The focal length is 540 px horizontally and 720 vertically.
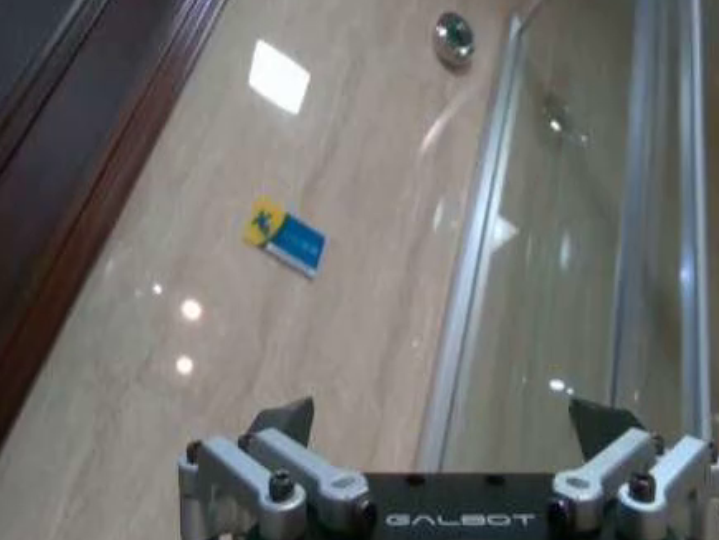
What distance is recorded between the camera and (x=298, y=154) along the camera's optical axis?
2.991ft

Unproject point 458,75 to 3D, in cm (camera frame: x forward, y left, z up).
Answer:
(109.1, -20.6, 30.4)

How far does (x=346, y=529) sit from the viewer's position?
12.6cm

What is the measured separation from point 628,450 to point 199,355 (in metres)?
0.702

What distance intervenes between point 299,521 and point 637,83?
66.9cm

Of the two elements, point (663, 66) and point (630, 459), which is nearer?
point (630, 459)

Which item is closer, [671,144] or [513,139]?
[671,144]

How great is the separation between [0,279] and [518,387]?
2.427 ft

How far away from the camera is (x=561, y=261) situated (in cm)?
73.5

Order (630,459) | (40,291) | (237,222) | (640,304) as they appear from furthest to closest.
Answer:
(237,222) → (40,291) → (640,304) → (630,459)

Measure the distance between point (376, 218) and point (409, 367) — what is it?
0.199m

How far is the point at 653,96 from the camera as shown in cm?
61.6

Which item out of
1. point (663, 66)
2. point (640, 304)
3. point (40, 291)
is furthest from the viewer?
point (40, 291)

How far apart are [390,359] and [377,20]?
510 millimetres

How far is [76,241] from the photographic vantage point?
75.5 cm

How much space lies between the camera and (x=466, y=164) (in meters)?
1.035

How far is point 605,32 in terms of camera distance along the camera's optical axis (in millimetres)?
806

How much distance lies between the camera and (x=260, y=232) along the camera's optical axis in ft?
2.796

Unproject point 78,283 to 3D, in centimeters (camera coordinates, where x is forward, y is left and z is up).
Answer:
(74.2, 36.3, -1.1)

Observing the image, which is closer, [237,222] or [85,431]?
[85,431]

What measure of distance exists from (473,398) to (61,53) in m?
0.889

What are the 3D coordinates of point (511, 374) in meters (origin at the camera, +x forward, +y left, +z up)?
(0.757, -0.217, -0.110)

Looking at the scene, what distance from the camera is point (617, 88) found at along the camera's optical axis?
699 mm
